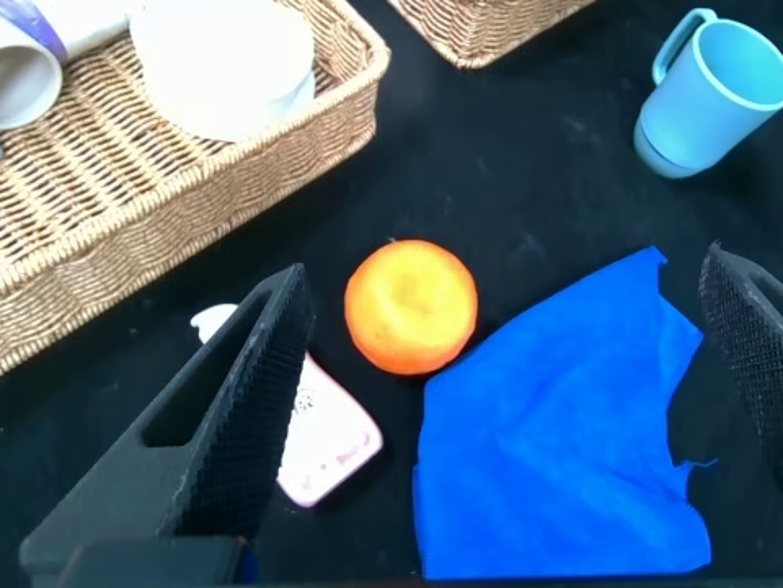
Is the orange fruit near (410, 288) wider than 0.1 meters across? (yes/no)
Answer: no
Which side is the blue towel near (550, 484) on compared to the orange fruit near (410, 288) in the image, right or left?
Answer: right
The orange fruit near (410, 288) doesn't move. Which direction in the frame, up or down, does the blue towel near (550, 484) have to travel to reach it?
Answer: up
